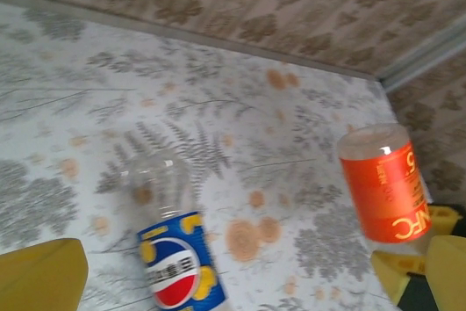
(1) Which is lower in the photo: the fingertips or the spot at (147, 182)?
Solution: the fingertips
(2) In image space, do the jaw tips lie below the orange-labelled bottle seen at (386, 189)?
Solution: yes
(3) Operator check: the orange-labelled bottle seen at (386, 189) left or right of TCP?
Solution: right
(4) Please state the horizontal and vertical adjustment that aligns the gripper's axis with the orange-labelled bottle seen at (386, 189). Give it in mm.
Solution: right by 104mm / down by 85mm
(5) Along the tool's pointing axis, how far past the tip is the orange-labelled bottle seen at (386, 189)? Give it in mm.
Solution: 146mm
